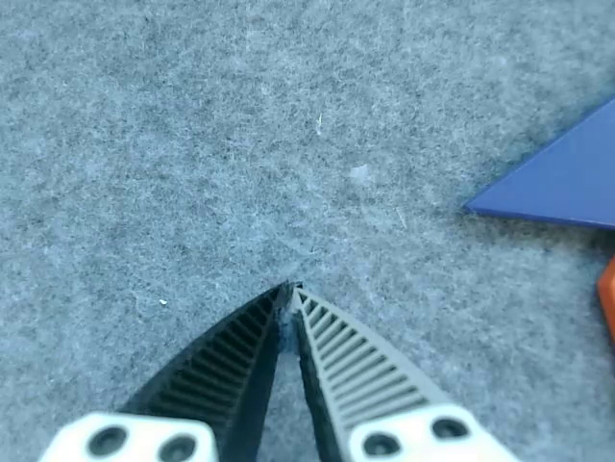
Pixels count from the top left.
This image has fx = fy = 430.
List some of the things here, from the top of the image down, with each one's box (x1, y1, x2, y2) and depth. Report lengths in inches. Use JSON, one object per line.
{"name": "blue triangular block", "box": [465, 99, 615, 229], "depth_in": 4.8}
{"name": "orange plastic block", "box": [598, 258, 615, 342], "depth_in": 4.8}

